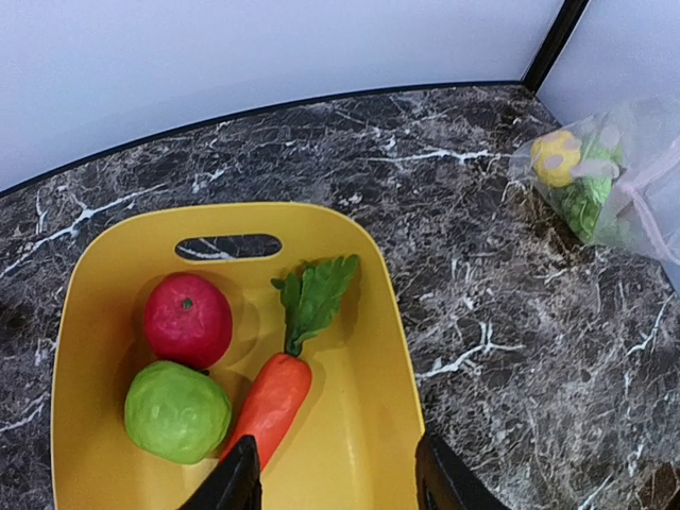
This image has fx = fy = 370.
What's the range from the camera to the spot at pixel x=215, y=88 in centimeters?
42.1
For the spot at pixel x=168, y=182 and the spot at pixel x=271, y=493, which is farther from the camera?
spot at pixel x=168, y=182
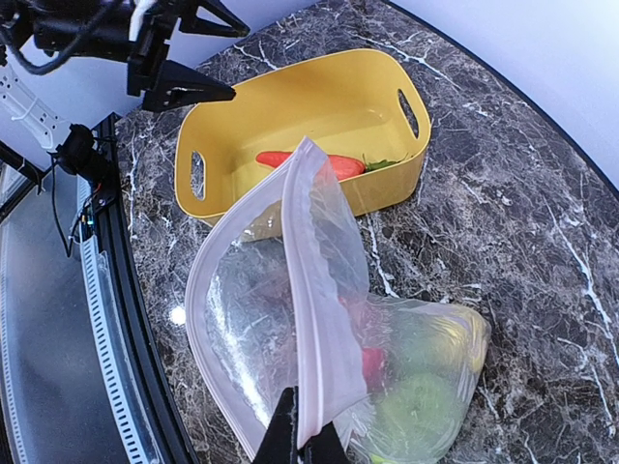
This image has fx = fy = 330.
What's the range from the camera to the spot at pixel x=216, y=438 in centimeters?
36.5
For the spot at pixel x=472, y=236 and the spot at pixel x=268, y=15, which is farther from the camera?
spot at pixel x=268, y=15
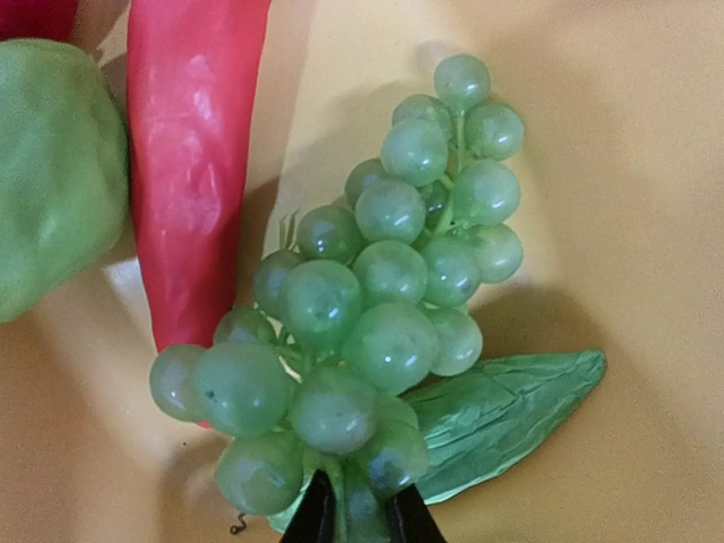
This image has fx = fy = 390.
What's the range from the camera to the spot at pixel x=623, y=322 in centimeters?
9.8
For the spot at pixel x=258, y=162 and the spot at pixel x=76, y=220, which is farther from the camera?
spot at pixel x=258, y=162
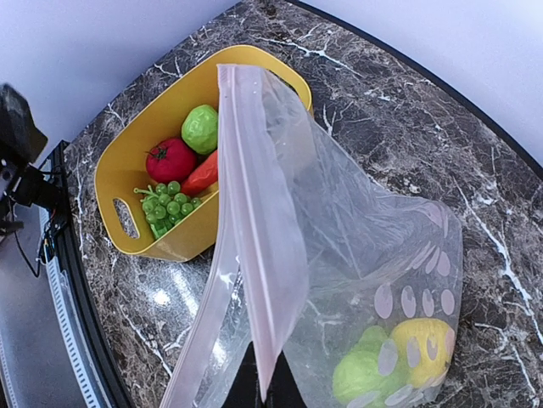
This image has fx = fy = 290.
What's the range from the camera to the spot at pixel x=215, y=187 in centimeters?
43.2
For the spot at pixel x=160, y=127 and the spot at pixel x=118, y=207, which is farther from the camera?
spot at pixel x=118, y=207
